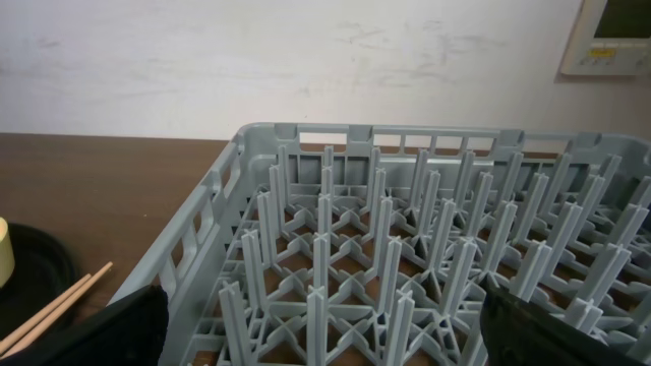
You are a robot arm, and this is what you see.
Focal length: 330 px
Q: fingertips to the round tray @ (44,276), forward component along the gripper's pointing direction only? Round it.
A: 0.18 meters
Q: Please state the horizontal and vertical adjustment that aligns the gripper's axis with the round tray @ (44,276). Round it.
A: 0.27 meters left and 0.15 meters down
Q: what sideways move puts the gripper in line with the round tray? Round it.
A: 0.27 meters left
